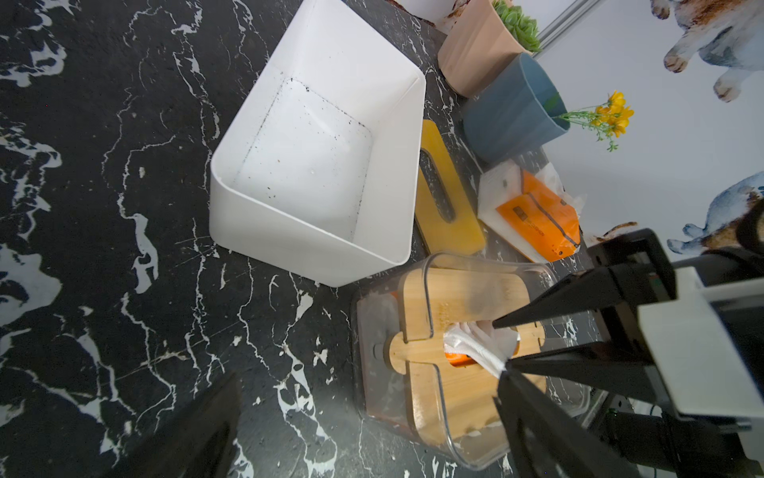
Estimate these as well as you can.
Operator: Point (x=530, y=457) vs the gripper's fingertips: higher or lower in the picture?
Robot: lower
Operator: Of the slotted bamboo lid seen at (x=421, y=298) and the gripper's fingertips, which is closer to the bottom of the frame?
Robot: the gripper's fingertips
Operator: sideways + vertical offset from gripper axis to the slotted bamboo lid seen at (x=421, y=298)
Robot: 3.3cm right, 3.5cm down
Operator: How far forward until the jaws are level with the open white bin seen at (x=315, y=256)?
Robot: 9.7cm
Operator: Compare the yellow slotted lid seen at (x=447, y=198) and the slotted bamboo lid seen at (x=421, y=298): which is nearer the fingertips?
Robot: the slotted bamboo lid
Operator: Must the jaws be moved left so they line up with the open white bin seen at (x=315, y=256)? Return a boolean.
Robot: true
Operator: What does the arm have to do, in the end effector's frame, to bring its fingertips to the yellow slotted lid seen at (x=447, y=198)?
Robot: 10.7cm right, 4.4cm down, 30.5cm forward
